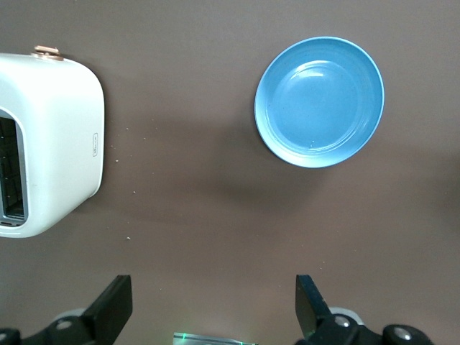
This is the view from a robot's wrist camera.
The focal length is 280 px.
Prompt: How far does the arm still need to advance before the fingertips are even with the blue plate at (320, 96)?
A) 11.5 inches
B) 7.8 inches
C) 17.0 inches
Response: A) 11.5 inches

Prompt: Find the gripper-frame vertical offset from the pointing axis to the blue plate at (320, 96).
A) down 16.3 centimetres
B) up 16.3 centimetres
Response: B) up 16.3 centimetres

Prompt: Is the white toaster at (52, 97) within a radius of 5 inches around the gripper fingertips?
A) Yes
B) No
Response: B) No

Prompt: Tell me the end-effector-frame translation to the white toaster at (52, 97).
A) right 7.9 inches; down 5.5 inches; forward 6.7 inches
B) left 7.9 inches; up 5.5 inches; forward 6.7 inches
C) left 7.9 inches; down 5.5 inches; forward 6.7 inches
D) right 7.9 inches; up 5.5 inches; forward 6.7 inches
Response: B) left 7.9 inches; up 5.5 inches; forward 6.7 inches

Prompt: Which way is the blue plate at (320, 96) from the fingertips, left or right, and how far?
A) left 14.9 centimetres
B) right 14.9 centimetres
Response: B) right 14.9 centimetres

